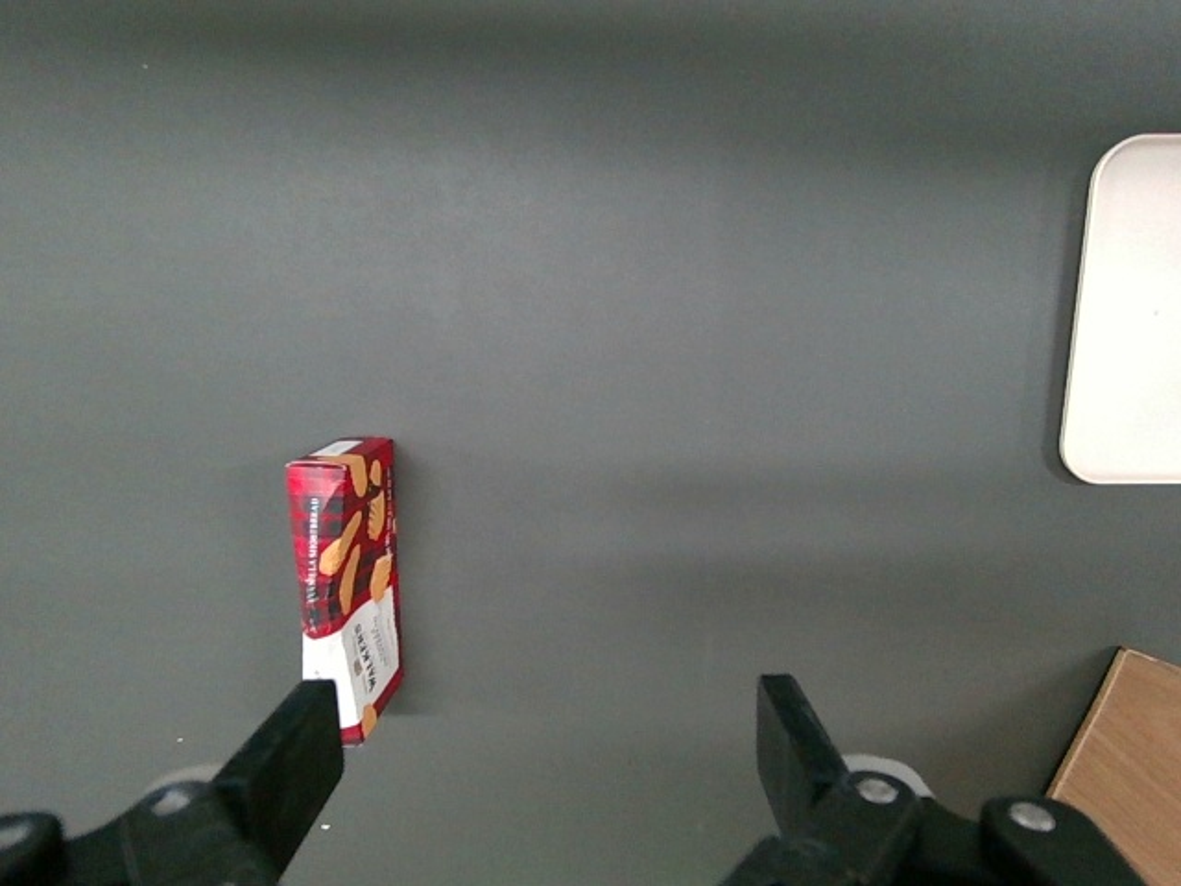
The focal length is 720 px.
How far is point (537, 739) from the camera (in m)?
0.583
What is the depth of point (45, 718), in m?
0.570
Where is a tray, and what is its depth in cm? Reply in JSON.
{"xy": [1119, 312], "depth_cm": 53.2}
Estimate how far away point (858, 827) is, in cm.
8.9
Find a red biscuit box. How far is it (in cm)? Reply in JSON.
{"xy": [349, 584], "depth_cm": 47.6}
